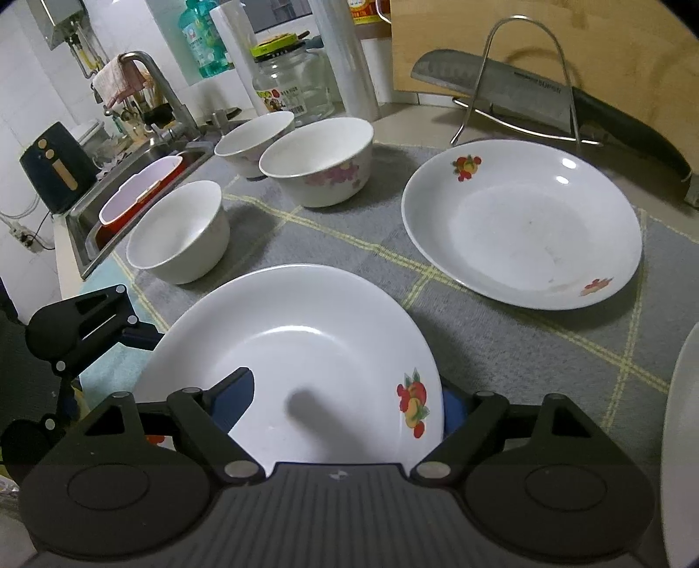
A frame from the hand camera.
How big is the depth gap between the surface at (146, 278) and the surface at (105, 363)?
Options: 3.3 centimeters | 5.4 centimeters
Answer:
5.4 centimeters
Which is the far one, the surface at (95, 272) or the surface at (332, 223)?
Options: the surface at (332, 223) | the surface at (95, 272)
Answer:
the surface at (95, 272)
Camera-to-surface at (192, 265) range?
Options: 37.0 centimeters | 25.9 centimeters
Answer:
25.9 centimeters
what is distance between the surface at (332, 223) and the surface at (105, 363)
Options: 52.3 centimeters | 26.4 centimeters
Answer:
26.4 centimeters
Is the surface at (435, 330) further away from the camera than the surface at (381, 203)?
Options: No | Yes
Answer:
No
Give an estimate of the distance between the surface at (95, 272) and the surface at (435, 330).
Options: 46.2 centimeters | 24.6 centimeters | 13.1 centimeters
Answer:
46.2 centimeters
